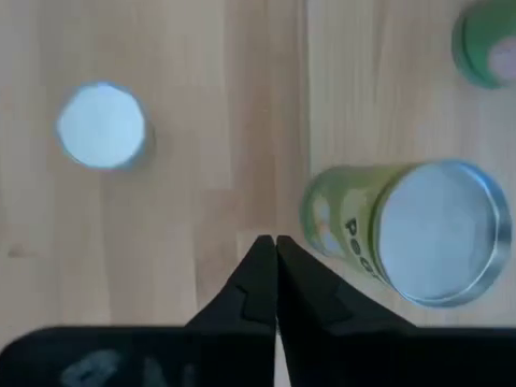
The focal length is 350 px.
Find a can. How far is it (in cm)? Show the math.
Location: (411, 219)
Edge pixels: (402, 164), (410, 300)
Apparent size = √((410 - 402)² + (300 - 164)²) = 136 px
Real size ≈ 6.2 cm
Distance from the camera = focal length · real size / apparent size = 350 · 6.2 / 136 = 16.0 cm
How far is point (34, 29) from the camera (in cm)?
34.9
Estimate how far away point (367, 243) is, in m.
0.16
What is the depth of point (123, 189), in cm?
36.9
